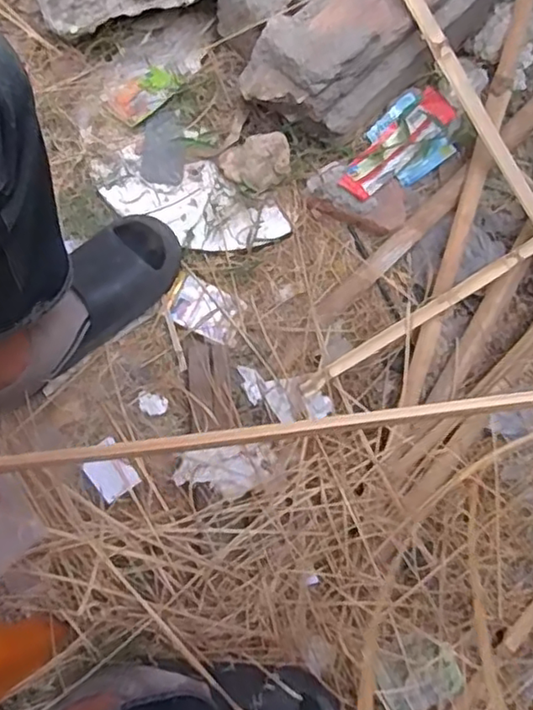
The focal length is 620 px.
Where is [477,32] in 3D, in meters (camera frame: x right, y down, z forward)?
(0.304, -0.466, 0.878)

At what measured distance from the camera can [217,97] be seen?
0.861 meters

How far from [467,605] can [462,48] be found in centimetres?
75.6

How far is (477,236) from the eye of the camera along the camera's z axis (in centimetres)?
86.6

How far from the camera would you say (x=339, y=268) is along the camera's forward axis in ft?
2.777

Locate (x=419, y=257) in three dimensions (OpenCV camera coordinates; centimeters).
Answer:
(20.9, -13.5, 85.5)

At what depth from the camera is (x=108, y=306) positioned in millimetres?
762

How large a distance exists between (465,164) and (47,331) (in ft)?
1.947

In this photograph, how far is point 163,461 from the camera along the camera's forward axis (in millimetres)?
779

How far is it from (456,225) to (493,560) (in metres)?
0.417

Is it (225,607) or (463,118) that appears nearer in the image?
(225,607)

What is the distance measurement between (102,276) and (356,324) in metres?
0.336

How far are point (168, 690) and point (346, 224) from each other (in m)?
0.599

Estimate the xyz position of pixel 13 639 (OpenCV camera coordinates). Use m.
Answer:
(-0.250, 0.280, 0.629)

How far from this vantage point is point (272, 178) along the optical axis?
84.6 centimetres

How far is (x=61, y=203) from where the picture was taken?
83.3 centimetres

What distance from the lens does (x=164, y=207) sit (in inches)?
33.42

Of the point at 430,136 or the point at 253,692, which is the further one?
the point at 430,136

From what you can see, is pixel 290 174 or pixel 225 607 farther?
pixel 290 174

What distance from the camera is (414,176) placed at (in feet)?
2.868

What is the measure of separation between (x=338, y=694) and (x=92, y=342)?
0.499 meters
